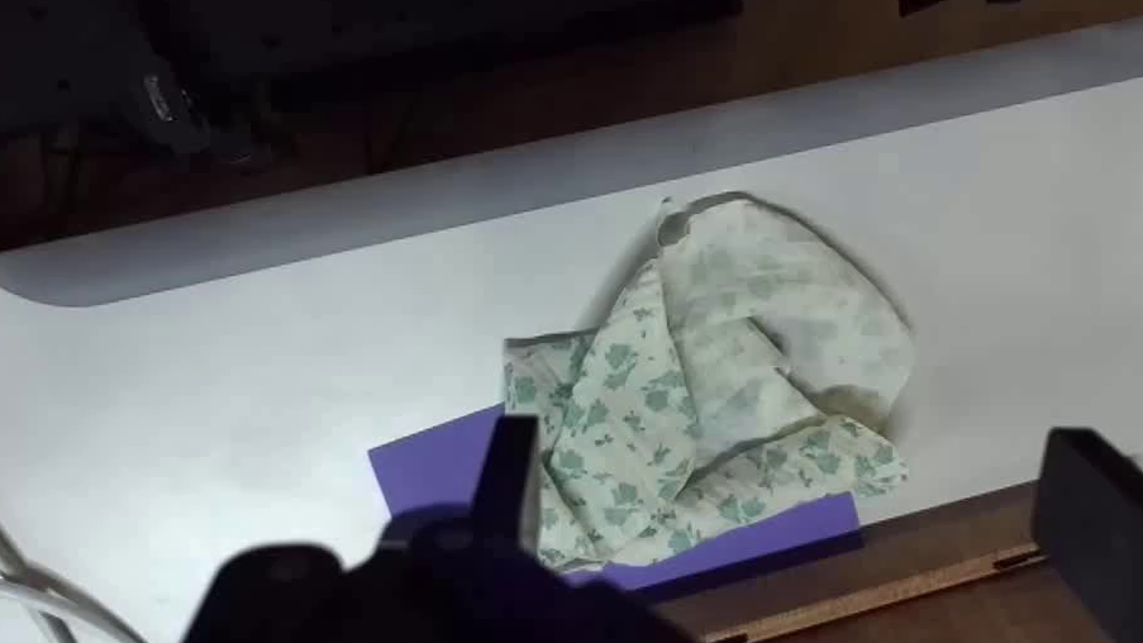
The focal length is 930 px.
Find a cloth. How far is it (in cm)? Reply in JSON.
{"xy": [708, 404], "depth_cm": 51.7}
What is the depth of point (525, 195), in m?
0.50
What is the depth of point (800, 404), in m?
0.52
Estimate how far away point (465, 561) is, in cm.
11.1
